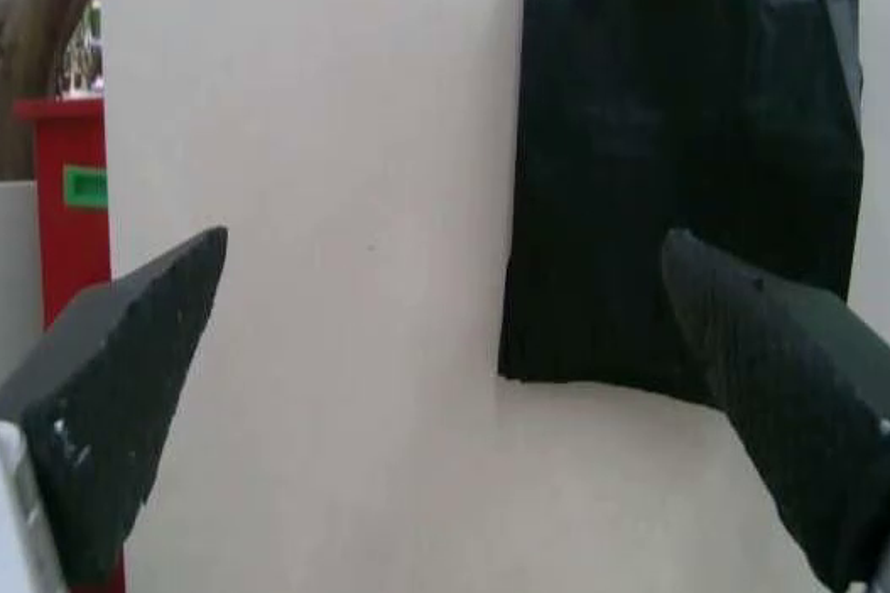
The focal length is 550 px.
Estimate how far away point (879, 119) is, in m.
0.550
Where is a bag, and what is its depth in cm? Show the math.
Location: (693, 85)
Edges: (520, 106), (859, 130)
Span in pixels = √((859 − 520)² + (130 − 106)²) = 340 px
Actual span ≈ 29.6 cm
Distance from the camera = focal length × actual span / span in pixels = 550 × 29.6 / 340 = 47.9 cm
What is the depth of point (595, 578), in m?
0.632
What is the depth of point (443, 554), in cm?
62.7
